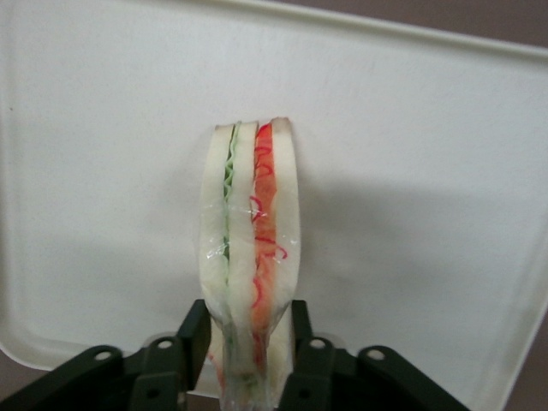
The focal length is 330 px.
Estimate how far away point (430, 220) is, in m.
0.215
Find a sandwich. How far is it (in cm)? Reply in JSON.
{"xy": [252, 231], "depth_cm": 15.1}
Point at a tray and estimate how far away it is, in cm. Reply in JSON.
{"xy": [411, 171], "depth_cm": 20.7}
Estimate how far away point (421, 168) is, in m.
0.206
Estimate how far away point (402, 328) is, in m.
0.237
